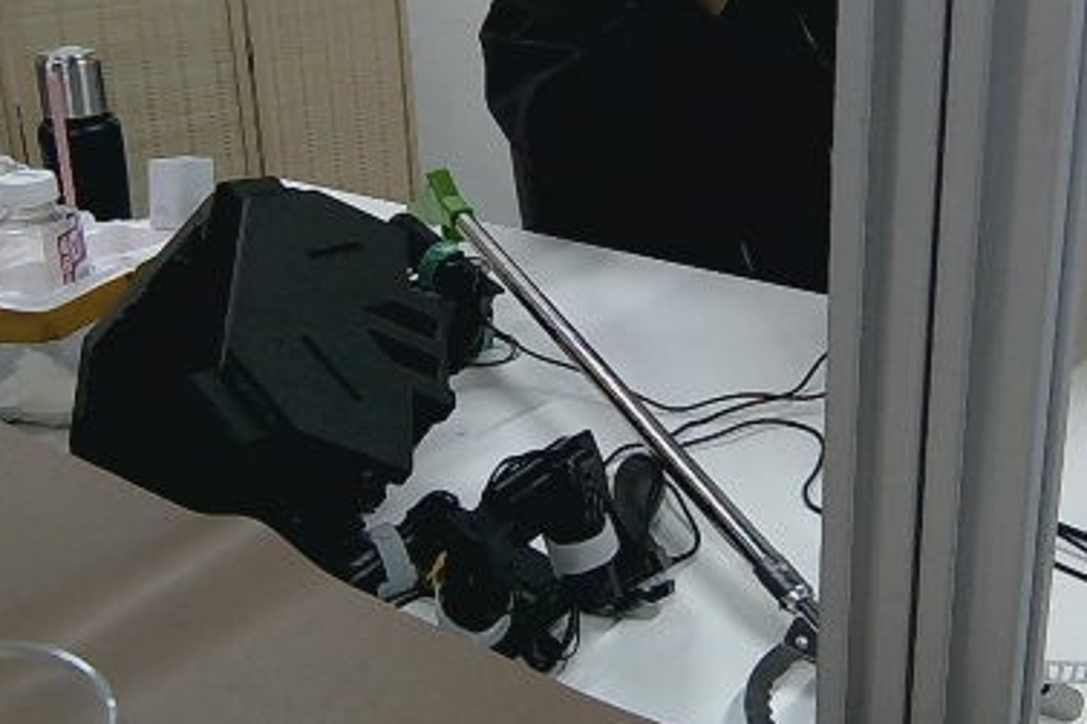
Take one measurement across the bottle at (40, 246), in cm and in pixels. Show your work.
Actual span: about 9.0 cm
Edges: (40, 171), (40, 292)
Span in pixels = 292 - 171 = 121 px
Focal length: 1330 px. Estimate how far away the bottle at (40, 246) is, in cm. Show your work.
Depth = focal length * actual span / span in pixels = 1330 * 9.0 / 121 = 98.9 cm
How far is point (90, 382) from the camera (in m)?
0.765
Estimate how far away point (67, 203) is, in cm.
107.2
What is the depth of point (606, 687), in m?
0.692
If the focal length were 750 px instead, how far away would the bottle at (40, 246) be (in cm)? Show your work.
Depth = focal length * actual span / span in pixels = 750 * 9.0 / 121 = 55.8 cm
